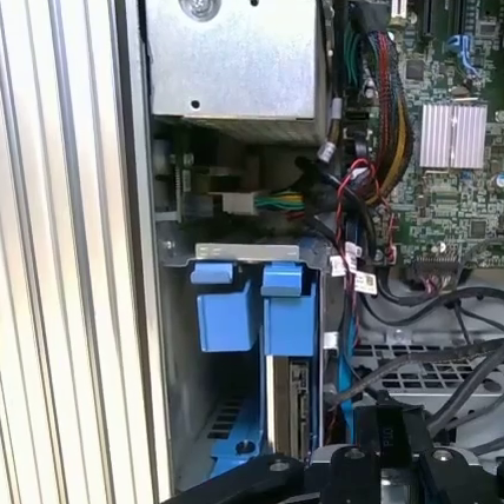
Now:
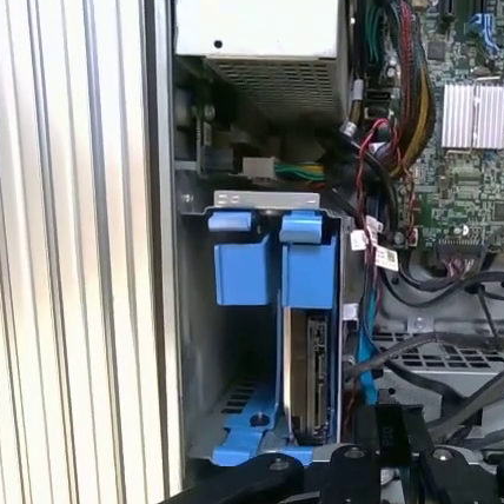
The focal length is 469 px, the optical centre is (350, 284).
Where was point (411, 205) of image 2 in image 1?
[390, 224]
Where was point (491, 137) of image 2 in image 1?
[468, 157]
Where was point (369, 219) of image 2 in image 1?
[348, 246]
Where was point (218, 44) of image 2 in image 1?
[195, 104]
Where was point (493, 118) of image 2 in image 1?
[471, 138]
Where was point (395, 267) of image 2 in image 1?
[373, 291]
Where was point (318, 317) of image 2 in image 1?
[300, 362]
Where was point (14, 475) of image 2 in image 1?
[3, 485]
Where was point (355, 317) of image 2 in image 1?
[335, 345]
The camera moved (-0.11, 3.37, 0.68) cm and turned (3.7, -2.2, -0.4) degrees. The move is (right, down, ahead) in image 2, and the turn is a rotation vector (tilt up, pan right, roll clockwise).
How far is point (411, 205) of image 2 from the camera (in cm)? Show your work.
In image 1: (390, 224)
Lens distortion: small
Corrected for the turn = (390, 224) rotated by (-3.7, 2.2, 0.4) degrees = (408, 255)
Disparity in y = 255 − 205 = 50 px
Pixels from centre = 255 − 284 = -29 px
Depth = (focal length × move down − pixels from centre × move ahead) / disparity = (469 × 3.37 − (-29) × 0.68) / 50 = (1580.53 − (-19.72)) / 50 = 1600.25 / 50 = 32.0 cm
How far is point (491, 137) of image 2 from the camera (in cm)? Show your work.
In image 1: (468, 157)
Lens distortion: small
Corrected for the turn = (468, 157) rotated by (-3.7, 2.2, 0.4) degrees = (486, 189)
Disparity in y = 189 − 137 = 52 px
Pixels from centre = 189 − 284 = -95 px
Depth = (focal length × move down − pixels from centre × move ahead) / disparity = (469 × 3.37 − (-95) × 0.68) / 52 = (1580.53 − (-64.6)) / 52 = 1645.13 / 52 = 31.6 cm
